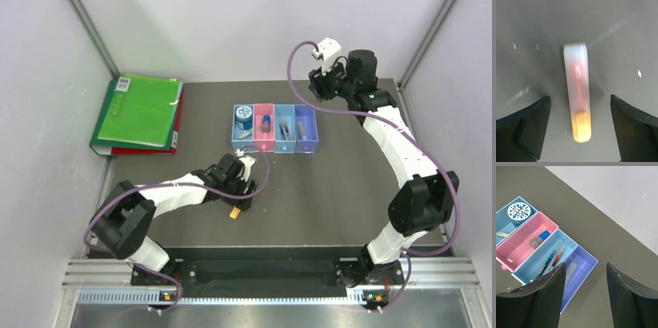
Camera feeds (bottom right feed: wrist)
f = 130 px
Planning a pinch grasp on the round blue tape roll near (518,210): how wide is it? Round it. Tell me briefly.
Just about 6 centimeters.
Estimate the distance between the camera and the red pen near (557,258). Round it. Tell me briefly.
Estimated at 41 centimeters.
